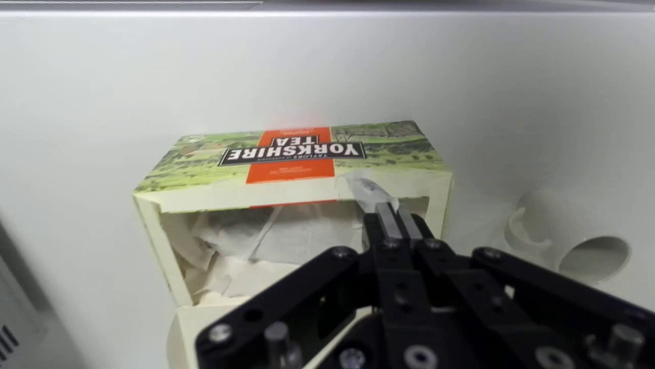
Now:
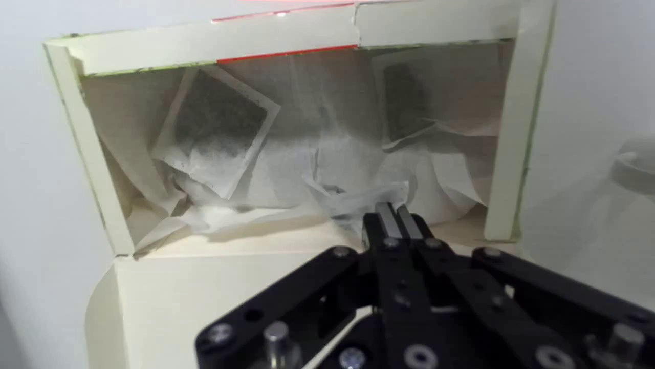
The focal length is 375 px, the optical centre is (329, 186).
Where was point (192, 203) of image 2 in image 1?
[219, 255]
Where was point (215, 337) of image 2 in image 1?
on the gripper
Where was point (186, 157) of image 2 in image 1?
[216, 234]
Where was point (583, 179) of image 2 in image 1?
[494, 222]
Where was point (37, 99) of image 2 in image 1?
[85, 174]
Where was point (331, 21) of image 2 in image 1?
[320, 186]
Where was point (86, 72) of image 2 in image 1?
[162, 210]
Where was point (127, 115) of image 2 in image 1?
[179, 218]
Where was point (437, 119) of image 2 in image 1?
hidden
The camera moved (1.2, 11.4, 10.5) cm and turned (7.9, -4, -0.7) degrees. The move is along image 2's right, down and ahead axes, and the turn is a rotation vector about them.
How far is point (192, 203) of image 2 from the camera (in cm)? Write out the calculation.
Same point in image 1: (219, 255)
Lens distortion: small
With the camera's turn undone = (219, 255) rotated by (-7.9, 4, 0.7) degrees = (242, 307)
Shift in y = 307 - 203 = 104 px
Pixels from centre = 307 - 186 = 121 px
Depth = (focal length * move down - pixels from centre * move ahead) / shift = (375 * 11.4 - 121 * 10.5) / 104 = (4275 - 1270.5) / 104 = 3004.5 / 104 = 28.9 cm
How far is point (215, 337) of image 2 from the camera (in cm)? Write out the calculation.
Same point in image 1: it moves with the camera, so can't triangulate
Depth by eye ~ 8.7 cm
